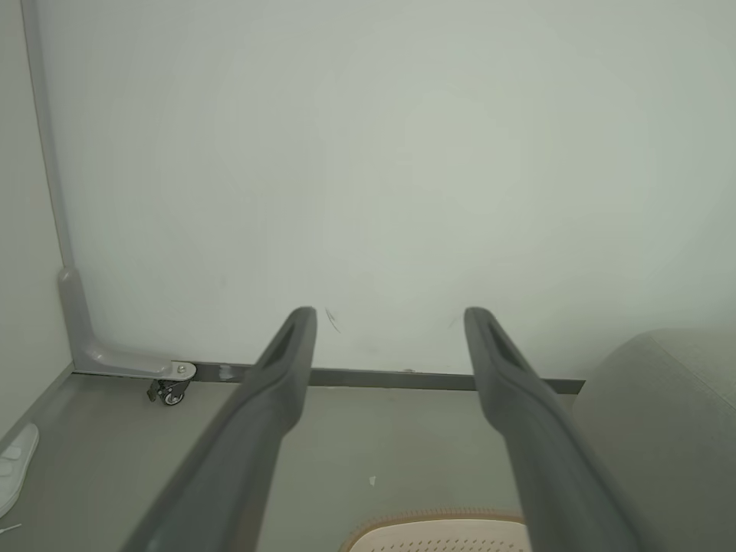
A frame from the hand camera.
Q: How far is pixel (589,129) from where the picture was taken, in cm?
A: Roughly 60.6 centimetres.
Q: Quick sanity check: pixel (350,76) more than 30 centimetres out from the camera? Reply YES or NO.
A: YES
Q: Where along the depth axis is pixel (319,502), counting from the camera, in cm?
A: I'd say 59.5 centimetres.
Q: Quick one: how much further out is pixel (395,299) than pixel (728,425), in cm?
A: 31.6 centimetres.
Q: Compute the depth of pixel (57,478) in camera coordinates. [cm]
A: Pixel (57,478) sits about 57.1 centimetres away.
Q: how far away is pixel (70,269) from the camera in this shot
[cm]
A: I'd say 62.2 centimetres.
